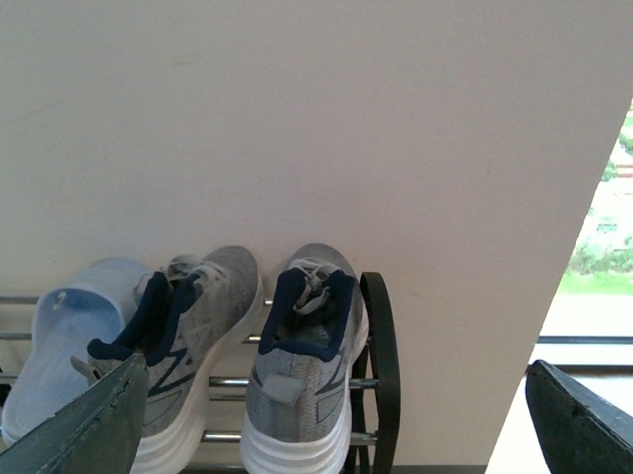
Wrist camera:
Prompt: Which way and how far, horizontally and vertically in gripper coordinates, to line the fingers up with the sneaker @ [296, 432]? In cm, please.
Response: It's 1.2 cm left and 19.1 cm down in the gripper's frame.

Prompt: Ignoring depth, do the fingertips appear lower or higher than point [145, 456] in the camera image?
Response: The fingertips are higher in the camera image.

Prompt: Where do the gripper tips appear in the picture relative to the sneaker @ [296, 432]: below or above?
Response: The gripper tips appear above the sneaker @ [296, 432] in the picture.

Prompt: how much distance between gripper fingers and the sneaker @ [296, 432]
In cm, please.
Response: 24.0 cm away.

